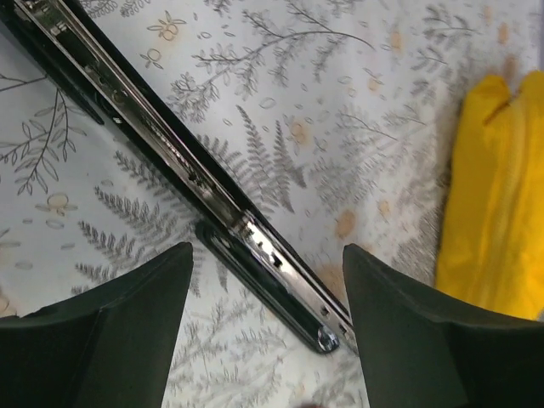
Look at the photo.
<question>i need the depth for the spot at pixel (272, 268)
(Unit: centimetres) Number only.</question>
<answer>18.6</answer>
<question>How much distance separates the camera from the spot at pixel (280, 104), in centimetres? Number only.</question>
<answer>20.6</answer>
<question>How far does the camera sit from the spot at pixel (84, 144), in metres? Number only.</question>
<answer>0.152</answer>
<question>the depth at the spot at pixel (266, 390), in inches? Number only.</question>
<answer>9.3</answer>
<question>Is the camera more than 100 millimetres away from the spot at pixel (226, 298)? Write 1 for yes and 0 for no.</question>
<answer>1</answer>
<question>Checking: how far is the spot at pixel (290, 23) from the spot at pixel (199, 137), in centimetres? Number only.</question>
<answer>9.2</answer>
